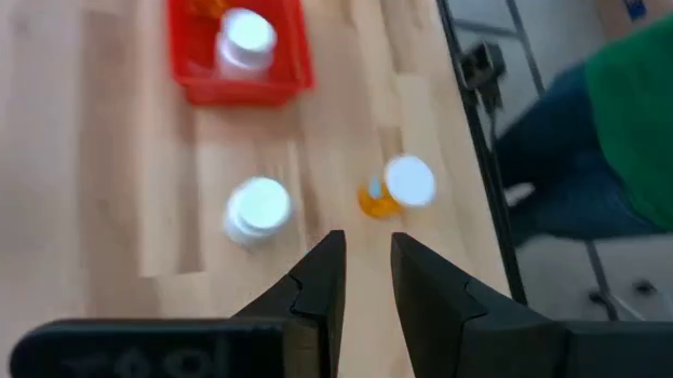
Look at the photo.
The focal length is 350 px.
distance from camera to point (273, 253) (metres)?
Roughly 0.301 m from the viewpoint.
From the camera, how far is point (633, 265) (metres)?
1.791 m or so.
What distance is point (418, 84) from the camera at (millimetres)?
That's 424 mm.
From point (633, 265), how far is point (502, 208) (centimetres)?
Roughly 196.6 cm in a straight line.
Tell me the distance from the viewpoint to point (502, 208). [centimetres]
Its depth is about 41.6 cm.
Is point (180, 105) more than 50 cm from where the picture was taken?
no
